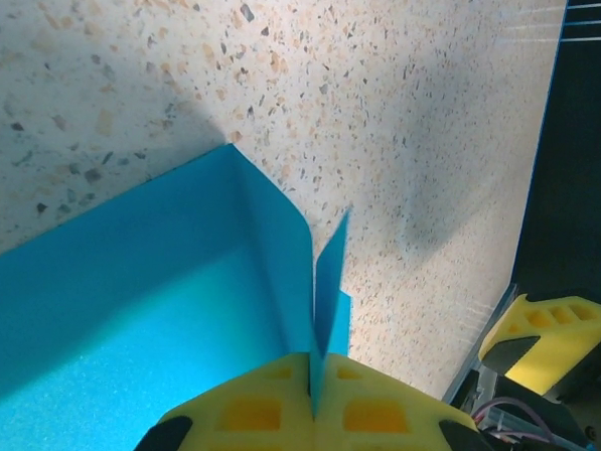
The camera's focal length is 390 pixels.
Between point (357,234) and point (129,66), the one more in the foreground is point (129,66).
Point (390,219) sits 203 millimetres from the camera.
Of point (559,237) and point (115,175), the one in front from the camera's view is point (115,175).
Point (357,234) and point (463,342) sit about 308 millimetres from each other.
